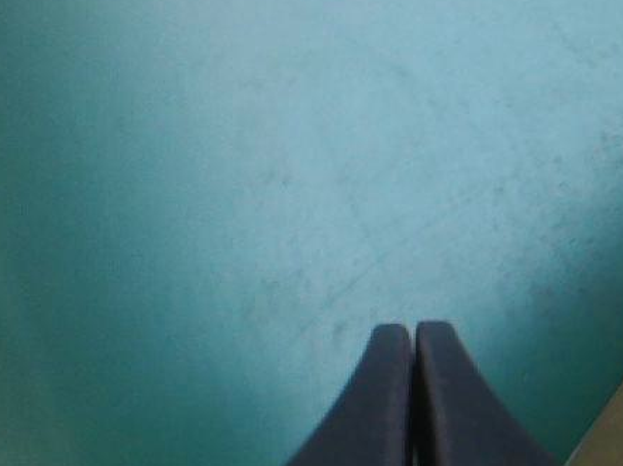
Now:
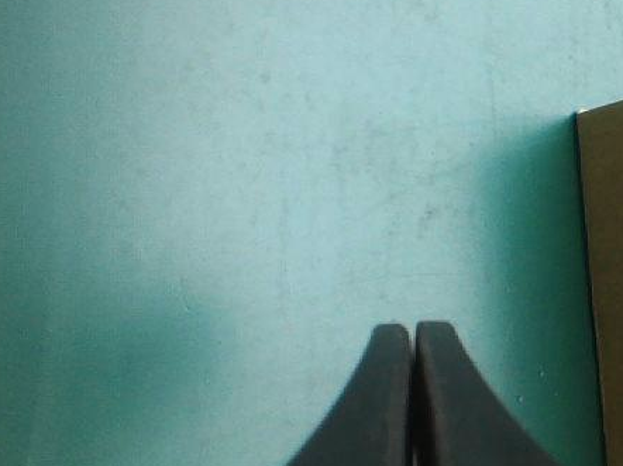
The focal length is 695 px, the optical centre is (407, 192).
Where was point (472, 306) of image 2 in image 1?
hidden
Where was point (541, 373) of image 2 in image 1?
hidden
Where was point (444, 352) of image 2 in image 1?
on the gripper
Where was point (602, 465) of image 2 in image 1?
out of view
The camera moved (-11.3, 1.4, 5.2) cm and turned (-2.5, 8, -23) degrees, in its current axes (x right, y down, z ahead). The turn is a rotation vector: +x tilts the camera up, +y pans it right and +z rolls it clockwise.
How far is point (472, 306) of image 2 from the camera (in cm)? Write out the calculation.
In image 1: hidden, so can't triangulate
Depth ≈ 27.1 cm
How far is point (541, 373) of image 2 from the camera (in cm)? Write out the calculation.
In image 1: hidden, so can't triangulate
Depth ≈ 28.1 cm
